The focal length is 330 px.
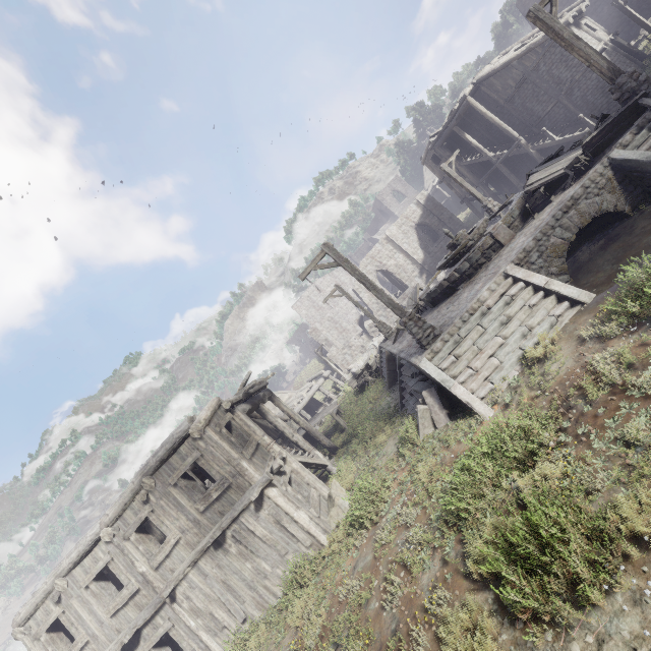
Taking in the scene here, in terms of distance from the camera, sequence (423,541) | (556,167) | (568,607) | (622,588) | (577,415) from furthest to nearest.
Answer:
(556,167) > (423,541) > (577,415) > (568,607) > (622,588)

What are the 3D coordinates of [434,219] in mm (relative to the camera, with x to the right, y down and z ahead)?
(11926, -11593, 35500)

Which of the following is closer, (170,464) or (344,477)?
(170,464)

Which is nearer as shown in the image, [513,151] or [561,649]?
[561,649]

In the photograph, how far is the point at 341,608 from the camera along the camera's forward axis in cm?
691

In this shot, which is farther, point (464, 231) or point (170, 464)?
point (464, 231)

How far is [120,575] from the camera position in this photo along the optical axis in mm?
10148

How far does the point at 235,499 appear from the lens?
32.5 feet

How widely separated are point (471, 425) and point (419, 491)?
6.62 feet

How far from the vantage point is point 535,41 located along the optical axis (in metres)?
22.3

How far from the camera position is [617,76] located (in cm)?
1016

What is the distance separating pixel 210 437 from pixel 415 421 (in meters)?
6.37

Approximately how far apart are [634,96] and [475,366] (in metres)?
9.99

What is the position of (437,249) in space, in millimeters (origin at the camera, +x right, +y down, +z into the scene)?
(12248, -8258, 35469)

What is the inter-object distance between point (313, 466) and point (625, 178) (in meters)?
14.1

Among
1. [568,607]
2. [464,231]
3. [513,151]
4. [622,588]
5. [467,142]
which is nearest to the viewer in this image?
[622,588]

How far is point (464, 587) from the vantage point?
4.85m

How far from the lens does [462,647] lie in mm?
4047

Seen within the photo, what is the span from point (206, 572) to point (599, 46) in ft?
118

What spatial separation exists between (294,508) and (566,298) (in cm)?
947

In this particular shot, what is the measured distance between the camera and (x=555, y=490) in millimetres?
4758

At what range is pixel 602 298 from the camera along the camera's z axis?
24.4ft

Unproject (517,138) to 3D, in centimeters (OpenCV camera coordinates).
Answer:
(1468, -1429, 2492)
